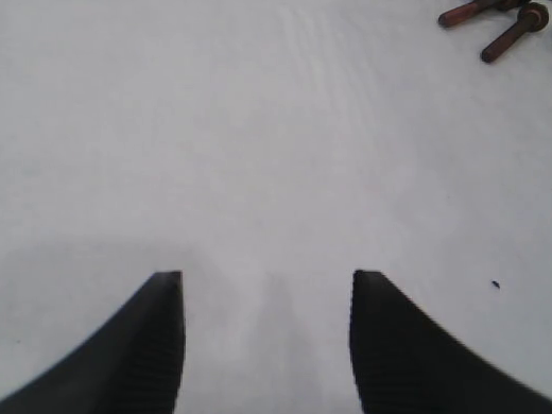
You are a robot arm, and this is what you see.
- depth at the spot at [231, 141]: 25.0 cm.
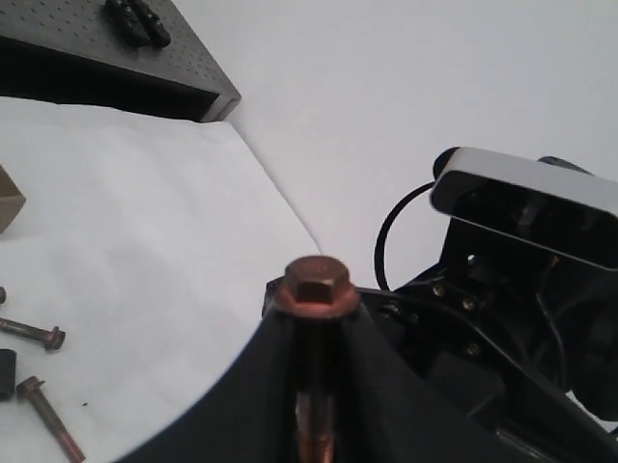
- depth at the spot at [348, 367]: 9.1 cm.
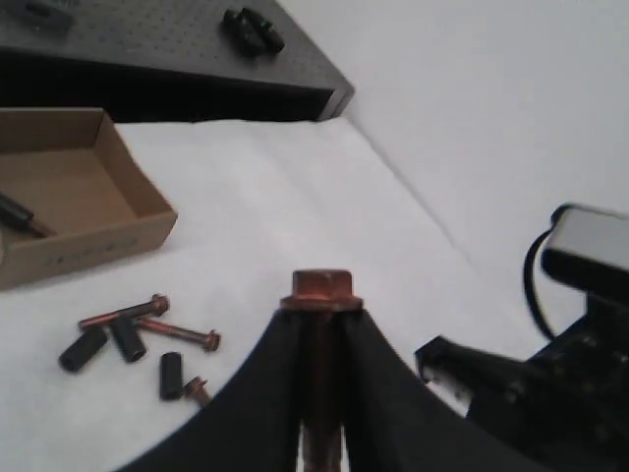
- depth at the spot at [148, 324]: 35.8 cm.
